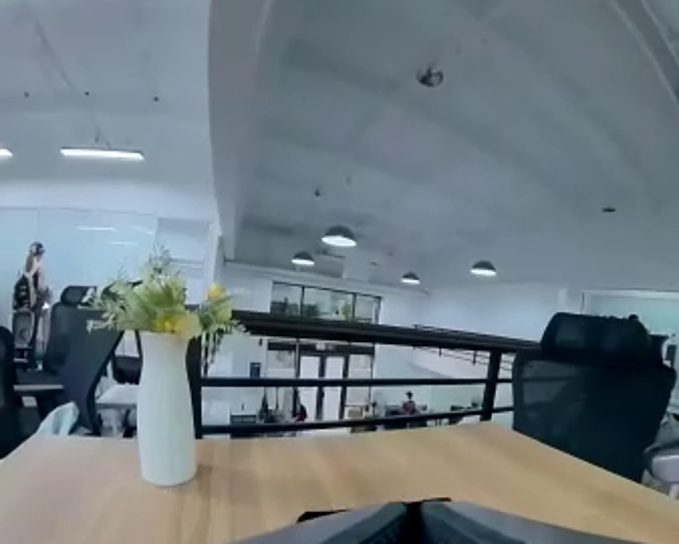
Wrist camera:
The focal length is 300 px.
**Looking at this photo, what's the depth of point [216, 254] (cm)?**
Roughly 507.2 centimeters.

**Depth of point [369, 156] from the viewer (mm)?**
It's roughly 4381 millimeters from the lens.

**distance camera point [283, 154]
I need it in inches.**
Around 182.0 inches.

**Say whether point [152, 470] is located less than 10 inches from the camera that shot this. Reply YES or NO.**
NO

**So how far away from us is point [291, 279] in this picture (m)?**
Its depth is about 6.881 meters.

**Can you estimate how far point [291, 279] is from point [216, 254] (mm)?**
roughly 2083 millimeters

